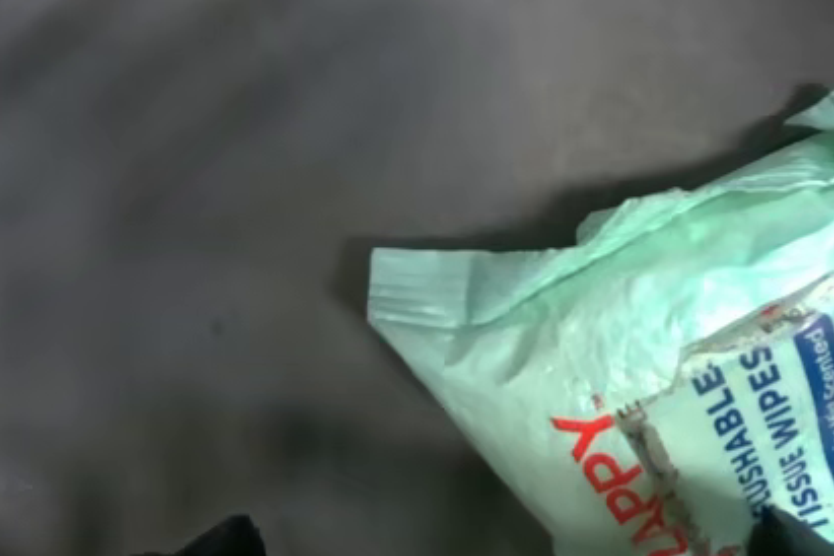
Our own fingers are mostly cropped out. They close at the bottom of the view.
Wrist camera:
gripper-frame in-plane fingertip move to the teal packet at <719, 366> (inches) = 1 to the right and 1 up
